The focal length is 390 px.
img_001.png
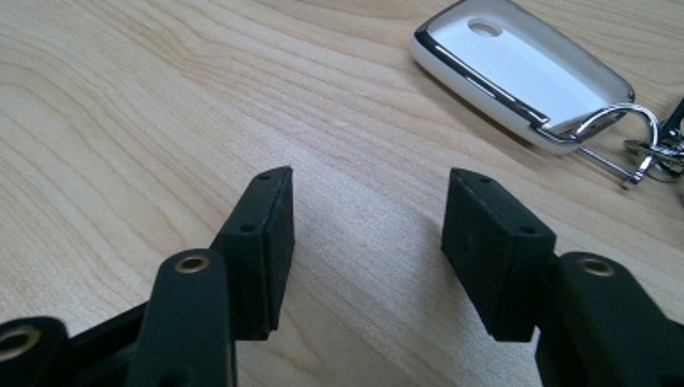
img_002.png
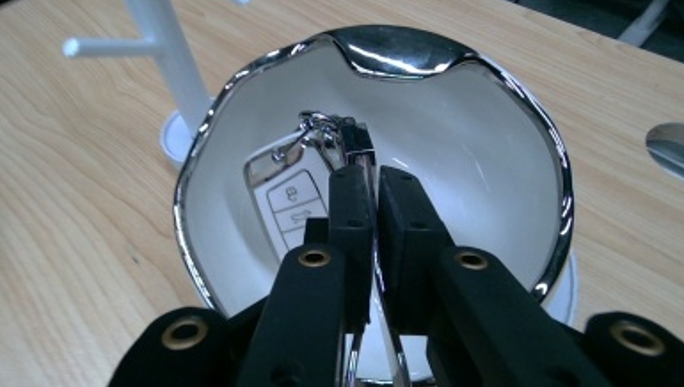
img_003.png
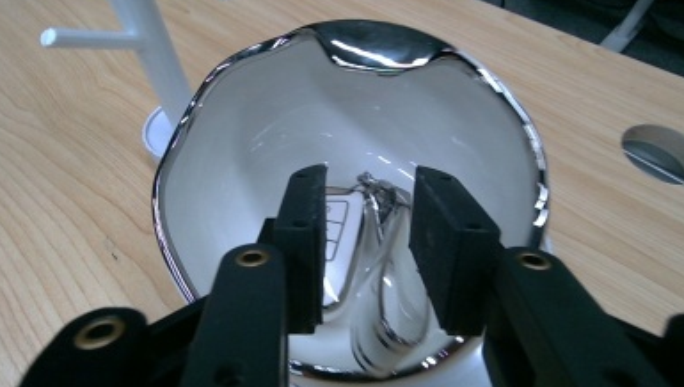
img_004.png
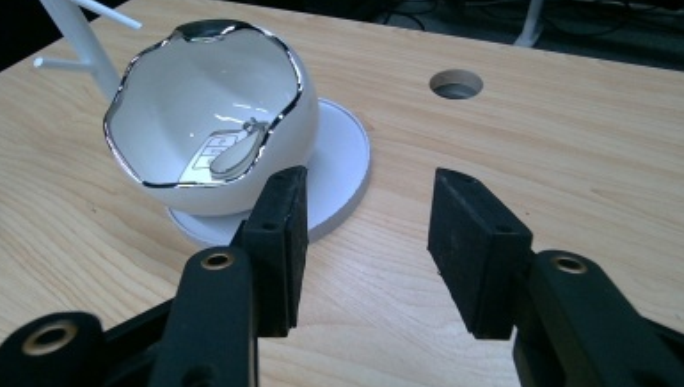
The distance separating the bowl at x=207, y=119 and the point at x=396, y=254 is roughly 0.18 m.
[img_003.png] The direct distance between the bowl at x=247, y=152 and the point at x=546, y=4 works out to 1.64 m.
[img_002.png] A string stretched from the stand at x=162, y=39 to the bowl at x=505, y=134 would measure 0.16 m.
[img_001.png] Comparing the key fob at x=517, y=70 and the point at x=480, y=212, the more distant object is the key fob at x=517, y=70.
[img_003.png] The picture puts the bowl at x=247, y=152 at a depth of 0.17 m.
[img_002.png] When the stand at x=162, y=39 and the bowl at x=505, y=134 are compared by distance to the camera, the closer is the bowl.
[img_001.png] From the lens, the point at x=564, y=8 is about 0.16 m away.
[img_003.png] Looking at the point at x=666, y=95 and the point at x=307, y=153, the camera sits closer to the point at x=307, y=153.
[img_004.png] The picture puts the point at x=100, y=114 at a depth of 0.41 m.
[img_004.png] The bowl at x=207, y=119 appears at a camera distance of 0.30 m.
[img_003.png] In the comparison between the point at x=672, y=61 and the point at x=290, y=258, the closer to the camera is the point at x=290, y=258.
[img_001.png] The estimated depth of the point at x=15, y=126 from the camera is 0.13 m.
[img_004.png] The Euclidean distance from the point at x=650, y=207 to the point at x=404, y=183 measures 0.16 m.
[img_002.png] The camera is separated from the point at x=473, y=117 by 0.14 m.
